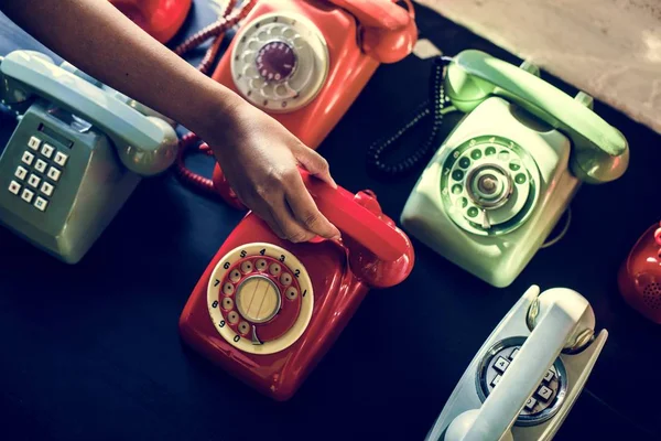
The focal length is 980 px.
The dial number ring at <286, 305> — how wide is it in reality?
Roughly 105 millimeters
how far away is the dial number ring at <286, 305> from the camera in this shot
Roughly 925 millimeters
What's the camera's distance to the black coiled cord at <418, 117>?
Roughly 1023 millimeters
